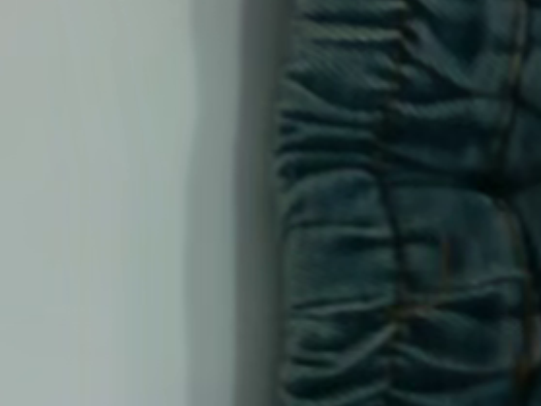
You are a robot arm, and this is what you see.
Q1. From the camera, how far is point <518, 32>?
A1. 223 millimetres.

Q2. Need depth of point <289, 142> from the camera.
A2. 210 millimetres.

Q3. From this vantage point, how far off is point <520, 119>?
A3. 224 millimetres.

